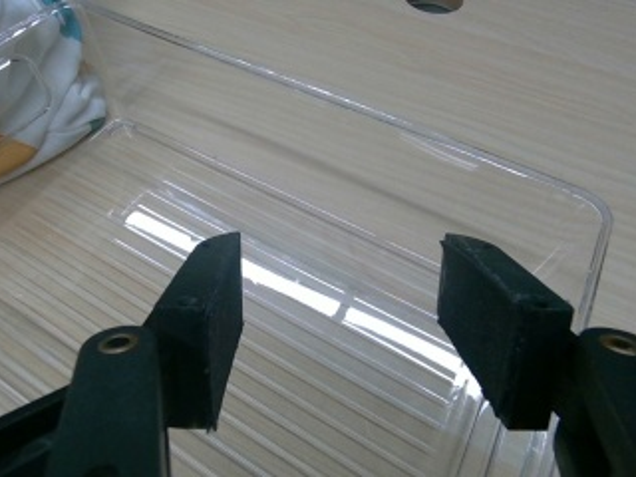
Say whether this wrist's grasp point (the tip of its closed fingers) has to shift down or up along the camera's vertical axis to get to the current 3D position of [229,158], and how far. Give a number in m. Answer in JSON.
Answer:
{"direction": "up", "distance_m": 0.055}

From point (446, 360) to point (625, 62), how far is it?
282 mm

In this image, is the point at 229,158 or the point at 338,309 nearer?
the point at 338,309

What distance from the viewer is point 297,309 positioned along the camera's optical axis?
0.206 metres

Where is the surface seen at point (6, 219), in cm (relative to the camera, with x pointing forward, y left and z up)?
(22.9, 16.9, 1.0)

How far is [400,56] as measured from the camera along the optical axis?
319mm

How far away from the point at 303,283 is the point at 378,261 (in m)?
0.040

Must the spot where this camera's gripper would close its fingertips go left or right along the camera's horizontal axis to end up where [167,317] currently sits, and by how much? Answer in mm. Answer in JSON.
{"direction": "left", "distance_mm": 30}

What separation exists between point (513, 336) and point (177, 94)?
276 millimetres

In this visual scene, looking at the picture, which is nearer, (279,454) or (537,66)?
(279,454)

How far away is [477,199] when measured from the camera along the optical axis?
24.7 cm

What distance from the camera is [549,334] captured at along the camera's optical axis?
7.1cm

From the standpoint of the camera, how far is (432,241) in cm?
23.0

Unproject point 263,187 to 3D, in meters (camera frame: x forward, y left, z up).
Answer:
(0.247, 0.031, 0.029)

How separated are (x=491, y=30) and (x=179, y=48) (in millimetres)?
242

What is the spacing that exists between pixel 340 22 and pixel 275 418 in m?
0.297

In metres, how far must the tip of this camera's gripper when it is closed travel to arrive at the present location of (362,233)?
0.121

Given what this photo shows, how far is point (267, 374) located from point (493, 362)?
0.419ft

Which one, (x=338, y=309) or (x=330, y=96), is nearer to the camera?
(x=338, y=309)

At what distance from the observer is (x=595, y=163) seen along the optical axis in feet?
0.870

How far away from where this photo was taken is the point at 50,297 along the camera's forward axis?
20.4 cm

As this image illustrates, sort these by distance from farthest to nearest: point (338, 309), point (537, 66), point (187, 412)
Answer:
point (537, 66), point (338, 309), point (187, 412)

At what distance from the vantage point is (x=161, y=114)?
27.8 centimetres

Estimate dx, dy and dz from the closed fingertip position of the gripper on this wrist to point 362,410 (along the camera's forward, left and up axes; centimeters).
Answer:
(6.9, -1.3, -6.6)

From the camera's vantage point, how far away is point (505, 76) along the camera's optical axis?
1.017 feet

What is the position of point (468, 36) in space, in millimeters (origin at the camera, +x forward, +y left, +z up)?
(336, -116, 156)

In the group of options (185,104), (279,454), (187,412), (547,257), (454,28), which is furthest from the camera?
(454,28)
